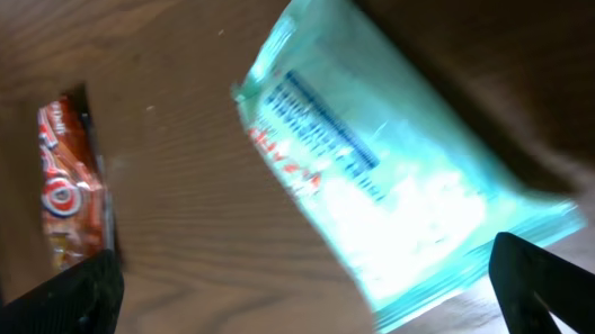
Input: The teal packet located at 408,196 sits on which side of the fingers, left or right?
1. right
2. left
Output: 1
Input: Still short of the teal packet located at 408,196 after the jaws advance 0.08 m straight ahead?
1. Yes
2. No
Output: 2
